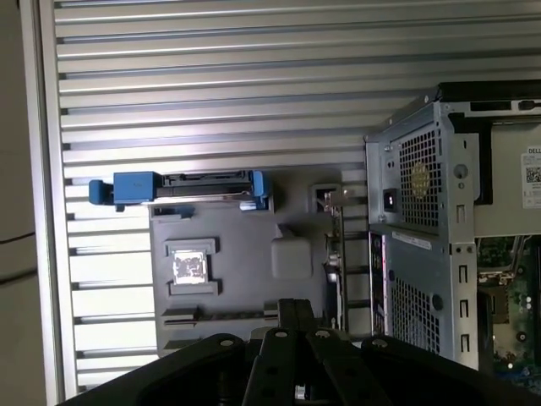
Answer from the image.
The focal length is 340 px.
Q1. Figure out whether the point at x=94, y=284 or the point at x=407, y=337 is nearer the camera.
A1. point at x=407, y=337

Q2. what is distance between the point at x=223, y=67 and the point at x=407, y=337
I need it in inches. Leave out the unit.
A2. 13.0

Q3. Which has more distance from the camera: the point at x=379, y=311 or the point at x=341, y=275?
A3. point at x=379, y=311

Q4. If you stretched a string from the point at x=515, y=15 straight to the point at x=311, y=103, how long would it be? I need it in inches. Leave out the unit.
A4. 9.9

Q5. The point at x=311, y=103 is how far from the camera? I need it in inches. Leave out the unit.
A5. 14.9

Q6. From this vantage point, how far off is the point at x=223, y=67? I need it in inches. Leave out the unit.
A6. 14.8

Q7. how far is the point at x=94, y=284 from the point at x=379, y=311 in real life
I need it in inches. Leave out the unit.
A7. 12.5

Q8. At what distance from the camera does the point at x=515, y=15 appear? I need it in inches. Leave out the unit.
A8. 14.8

